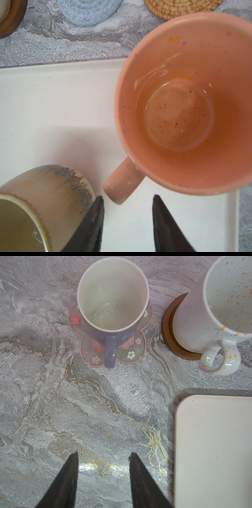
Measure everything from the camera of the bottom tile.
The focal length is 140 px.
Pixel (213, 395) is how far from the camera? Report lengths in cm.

About 26.2 cm.

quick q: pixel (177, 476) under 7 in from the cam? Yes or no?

No

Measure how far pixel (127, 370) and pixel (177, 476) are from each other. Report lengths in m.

Close to 0.184 m.

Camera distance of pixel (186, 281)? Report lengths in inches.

Estimated at 10.8 in.

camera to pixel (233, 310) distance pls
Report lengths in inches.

Around 9.2 in.

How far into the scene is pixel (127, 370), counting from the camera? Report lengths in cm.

It's about 25.7 cm away.

